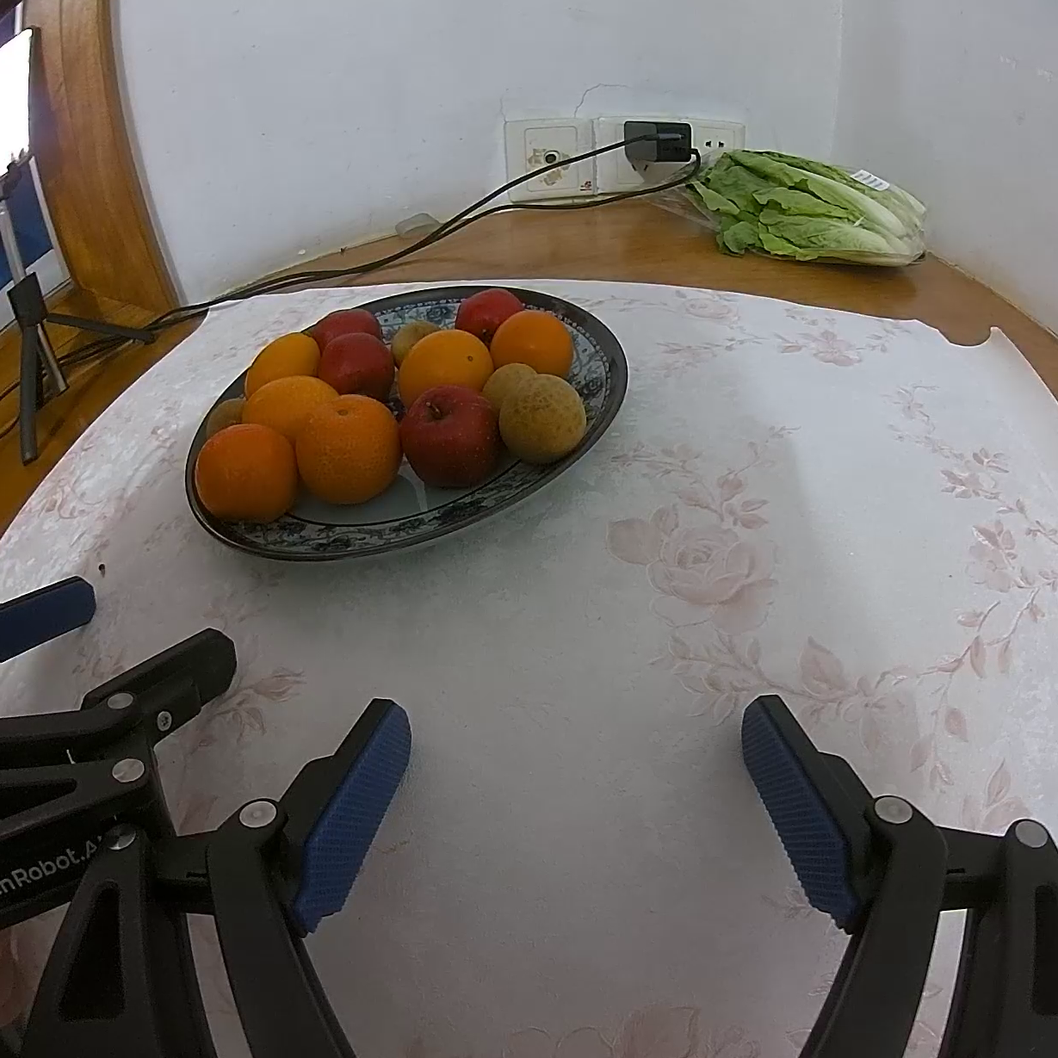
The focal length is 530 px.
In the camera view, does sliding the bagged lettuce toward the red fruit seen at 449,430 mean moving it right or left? Left.
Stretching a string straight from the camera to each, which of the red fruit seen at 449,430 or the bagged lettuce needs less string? The red fruit.
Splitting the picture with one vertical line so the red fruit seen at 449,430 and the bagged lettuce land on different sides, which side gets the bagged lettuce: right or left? Right.
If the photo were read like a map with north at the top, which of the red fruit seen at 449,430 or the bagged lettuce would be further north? The bagged lettuce.
